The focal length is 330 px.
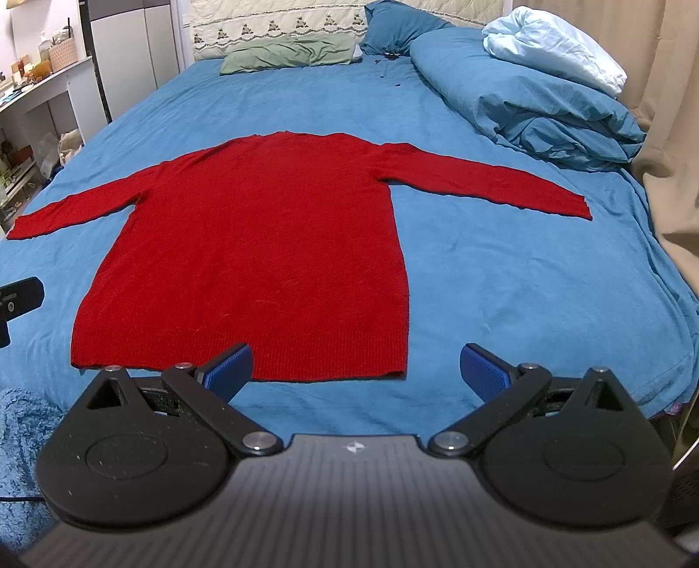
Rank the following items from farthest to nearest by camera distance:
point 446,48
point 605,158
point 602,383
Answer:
point 446,48 > point 605,158 > point 602,383

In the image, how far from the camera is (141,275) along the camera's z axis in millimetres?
369

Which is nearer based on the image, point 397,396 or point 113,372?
point 113,372

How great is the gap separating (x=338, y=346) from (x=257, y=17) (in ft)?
6.159

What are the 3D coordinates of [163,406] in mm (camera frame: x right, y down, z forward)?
(-56, 38, 77)

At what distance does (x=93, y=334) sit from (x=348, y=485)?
0.413m

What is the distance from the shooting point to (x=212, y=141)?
0.654 m

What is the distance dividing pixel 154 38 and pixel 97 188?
1.478 m

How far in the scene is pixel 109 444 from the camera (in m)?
0.045

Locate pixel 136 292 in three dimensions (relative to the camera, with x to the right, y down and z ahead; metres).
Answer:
(-0.281, 0.022, 0.350)

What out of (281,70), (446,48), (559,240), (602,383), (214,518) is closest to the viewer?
(214,518)

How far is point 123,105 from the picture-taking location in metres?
1.129

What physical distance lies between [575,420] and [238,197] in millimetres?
516

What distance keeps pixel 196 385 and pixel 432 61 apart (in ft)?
3.572

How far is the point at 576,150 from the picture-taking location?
1.884 ft

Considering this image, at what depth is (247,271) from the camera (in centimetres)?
37.9

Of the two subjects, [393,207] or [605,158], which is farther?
[605,158]

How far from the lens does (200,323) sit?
12.81 inches

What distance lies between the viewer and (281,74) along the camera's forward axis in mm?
1092

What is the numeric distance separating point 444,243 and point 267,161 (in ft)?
1.187

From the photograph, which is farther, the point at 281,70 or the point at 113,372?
the point at 281,70

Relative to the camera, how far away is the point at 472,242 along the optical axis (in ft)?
1.374

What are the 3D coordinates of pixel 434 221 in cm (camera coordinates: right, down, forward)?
(11.2, -7.5, 44.7)
